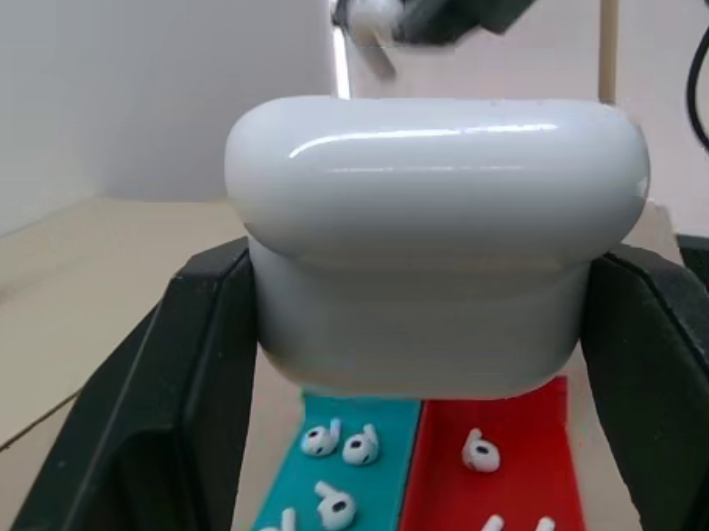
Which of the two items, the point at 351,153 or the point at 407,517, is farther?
the point at 407,517

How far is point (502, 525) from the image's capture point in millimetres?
266

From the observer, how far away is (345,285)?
86mm

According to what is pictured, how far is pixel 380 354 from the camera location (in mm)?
92

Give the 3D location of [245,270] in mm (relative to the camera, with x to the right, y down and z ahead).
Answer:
(-16, 1, 87)

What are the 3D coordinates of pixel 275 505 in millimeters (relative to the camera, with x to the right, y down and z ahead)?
(-37, 111, 291)

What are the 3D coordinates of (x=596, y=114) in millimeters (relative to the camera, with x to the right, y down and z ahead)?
(29, -19, 74)

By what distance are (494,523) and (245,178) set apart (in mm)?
236

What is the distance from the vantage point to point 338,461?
1.041 feet

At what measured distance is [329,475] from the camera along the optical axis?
0.31 m

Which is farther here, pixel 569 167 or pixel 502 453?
pixel 502 453

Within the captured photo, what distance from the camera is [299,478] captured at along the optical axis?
0.31 m

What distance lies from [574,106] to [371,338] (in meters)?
0.04

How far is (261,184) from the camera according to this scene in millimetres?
72

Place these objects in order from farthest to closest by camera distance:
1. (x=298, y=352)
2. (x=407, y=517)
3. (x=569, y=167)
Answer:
(x=407, y=517) → (x=298, y=352) → (x=569, y=167)

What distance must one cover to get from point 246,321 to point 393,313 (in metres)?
0.02

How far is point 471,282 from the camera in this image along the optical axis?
0.281 ft

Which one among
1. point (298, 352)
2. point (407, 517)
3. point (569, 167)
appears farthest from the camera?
point (407, 517)

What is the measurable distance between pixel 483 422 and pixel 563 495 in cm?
6.0

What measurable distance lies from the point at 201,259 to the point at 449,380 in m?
0.04

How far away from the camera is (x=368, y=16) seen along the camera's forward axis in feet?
0.50

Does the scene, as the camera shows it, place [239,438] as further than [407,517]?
No
